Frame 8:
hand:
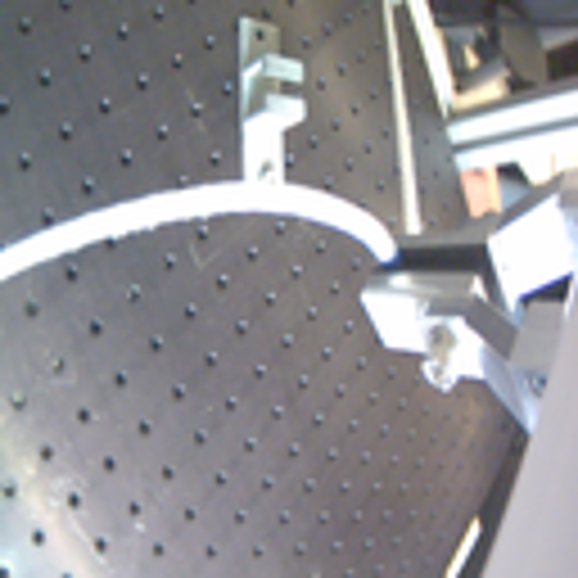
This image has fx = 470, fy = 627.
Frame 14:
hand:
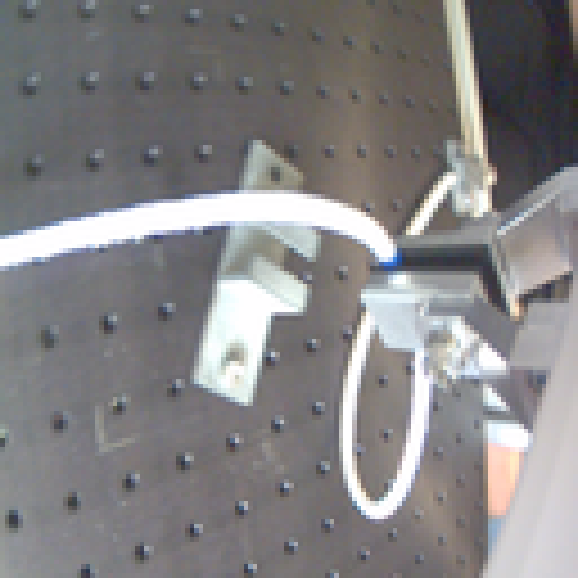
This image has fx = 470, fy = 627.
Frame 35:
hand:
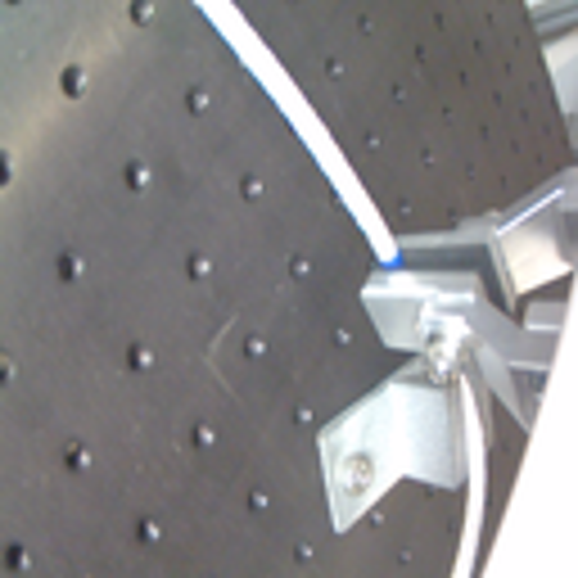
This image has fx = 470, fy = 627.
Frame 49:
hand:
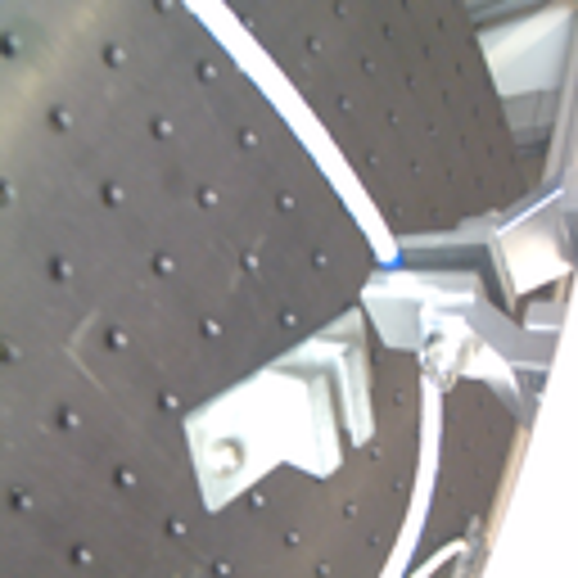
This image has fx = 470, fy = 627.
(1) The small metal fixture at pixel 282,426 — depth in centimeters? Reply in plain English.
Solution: In camera coordinates, the small metal fixture at pixel 282,426 has a depth of 17.7 cm.
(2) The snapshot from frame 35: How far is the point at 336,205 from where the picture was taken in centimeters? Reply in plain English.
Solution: Seen from the camera, the point at 336,205 lies at a depth of 16.1 cm.
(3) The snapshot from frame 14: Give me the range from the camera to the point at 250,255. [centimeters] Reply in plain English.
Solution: Measured from the camera, the point at 250,255 is 19.5 cm away.
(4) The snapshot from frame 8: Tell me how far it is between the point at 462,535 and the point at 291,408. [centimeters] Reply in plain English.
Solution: The straight-line distance between the point at 462,535 and the point at 291,408 is 25.1 cm.
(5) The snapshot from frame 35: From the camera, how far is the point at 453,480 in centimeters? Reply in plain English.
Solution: The depth of the point at 453,480 is 15.3 cm.
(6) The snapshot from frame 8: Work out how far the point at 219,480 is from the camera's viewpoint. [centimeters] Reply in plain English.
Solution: The scene depth at the point at 219,480 is 27.7 cm.
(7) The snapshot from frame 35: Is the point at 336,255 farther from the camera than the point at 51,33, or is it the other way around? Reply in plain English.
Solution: Between the point at 51,33 and the point at 336,255, the one that lies farther from the camera is the point at 336,255.
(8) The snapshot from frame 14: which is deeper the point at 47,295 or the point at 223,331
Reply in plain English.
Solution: Seen from the camera, of the point at 47,295 and the point at 223,331 the further one is the point at 223,331.
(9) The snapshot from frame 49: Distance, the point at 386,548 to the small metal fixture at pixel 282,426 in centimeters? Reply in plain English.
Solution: The point at 386,548 and the small metal fixture at pixel 282,426 sit about 9.8 cm from each other.
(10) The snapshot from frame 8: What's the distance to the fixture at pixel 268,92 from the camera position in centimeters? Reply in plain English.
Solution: The scene depth at the fixture at pixel 268,92 is 26.8 cm.
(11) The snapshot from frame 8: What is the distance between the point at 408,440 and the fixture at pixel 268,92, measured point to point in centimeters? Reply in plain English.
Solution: The fixture at pixel 268,92 lies at a distance from the point at 408,440 of about 24.1 cm.
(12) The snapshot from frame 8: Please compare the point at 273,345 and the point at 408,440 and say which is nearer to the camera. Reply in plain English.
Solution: In the depth comparison of the point at 273,345 and the point at 408,440, the closer one is the point at 273,345.
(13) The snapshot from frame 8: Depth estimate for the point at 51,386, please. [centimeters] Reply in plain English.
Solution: From the lens, the point at 51,386 is about 21.8 cm away.
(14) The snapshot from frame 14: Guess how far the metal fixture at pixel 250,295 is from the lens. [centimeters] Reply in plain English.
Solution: The metal fixture at pixel 250,295 has a depth from the camera of 20.2 cm.
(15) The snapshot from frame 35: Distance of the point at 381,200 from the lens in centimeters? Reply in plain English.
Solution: The point at 381,200 is at a depth of 17.1 cm.
